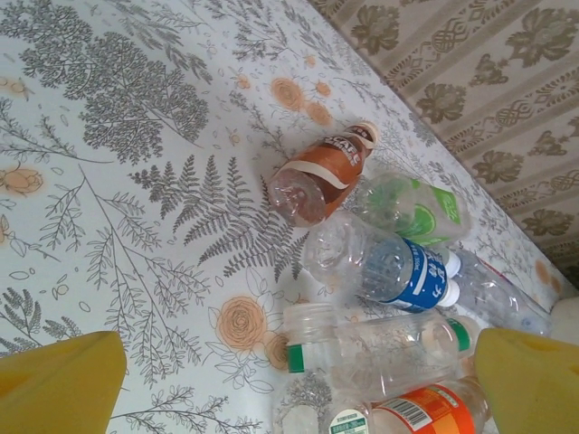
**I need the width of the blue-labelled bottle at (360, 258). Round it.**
Approx. 6 cm

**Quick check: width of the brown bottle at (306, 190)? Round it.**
Approx. 5 cm

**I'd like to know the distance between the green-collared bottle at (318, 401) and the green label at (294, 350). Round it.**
Approx. 7 cm

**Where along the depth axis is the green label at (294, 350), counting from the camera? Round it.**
Approx. 25 cm

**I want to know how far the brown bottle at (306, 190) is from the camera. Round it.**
Approx. 28 cm

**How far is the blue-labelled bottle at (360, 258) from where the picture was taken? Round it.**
Approx. 28 cm

